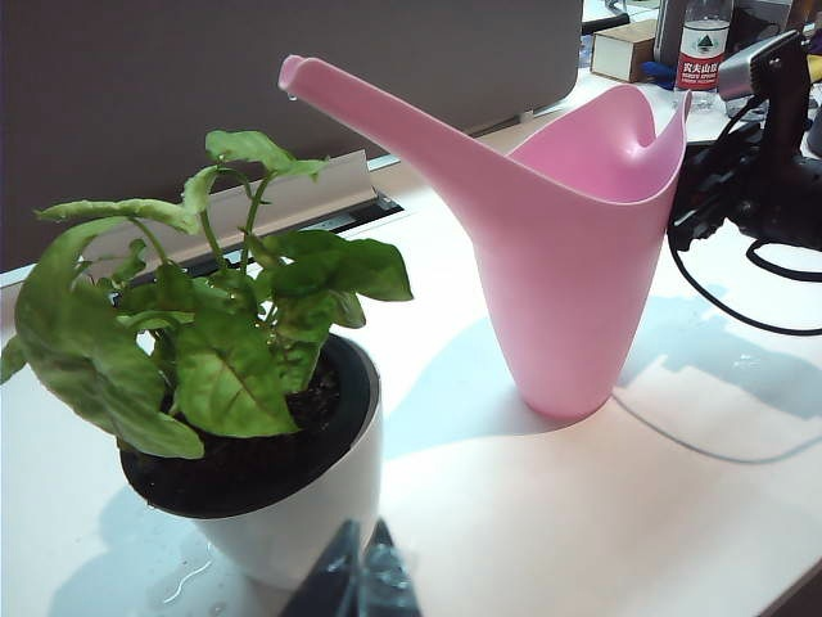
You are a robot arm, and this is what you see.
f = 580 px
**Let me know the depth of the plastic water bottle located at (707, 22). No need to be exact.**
88cm

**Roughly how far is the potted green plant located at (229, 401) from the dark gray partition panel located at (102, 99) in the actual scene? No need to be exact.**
56cm

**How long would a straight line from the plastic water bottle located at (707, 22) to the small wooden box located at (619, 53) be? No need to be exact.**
22cm

